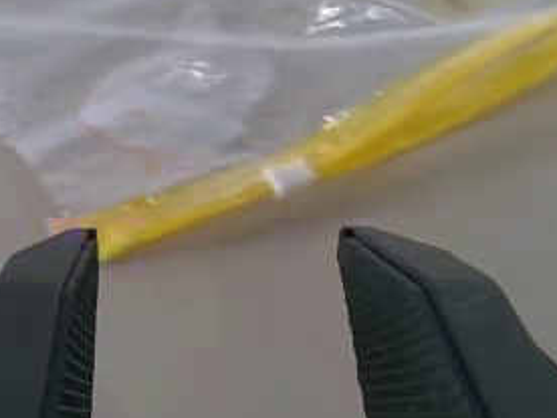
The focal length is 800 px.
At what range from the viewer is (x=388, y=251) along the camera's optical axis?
0.09 m

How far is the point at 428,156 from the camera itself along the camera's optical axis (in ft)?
0.80

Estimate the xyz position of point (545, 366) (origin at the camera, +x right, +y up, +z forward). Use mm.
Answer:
(22, -13, 73)

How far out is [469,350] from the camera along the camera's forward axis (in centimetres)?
7.3

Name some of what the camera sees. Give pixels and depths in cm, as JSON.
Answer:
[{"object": "bag", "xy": [269, 7], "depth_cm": 27.0}]

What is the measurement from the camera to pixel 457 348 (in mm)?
74

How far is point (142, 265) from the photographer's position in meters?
0.20

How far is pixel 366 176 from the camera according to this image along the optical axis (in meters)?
0.23

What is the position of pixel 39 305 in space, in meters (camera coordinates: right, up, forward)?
(-0.022, -0.009, 0.074)

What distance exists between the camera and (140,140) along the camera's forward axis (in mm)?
226

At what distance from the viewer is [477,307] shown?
0.260 feet
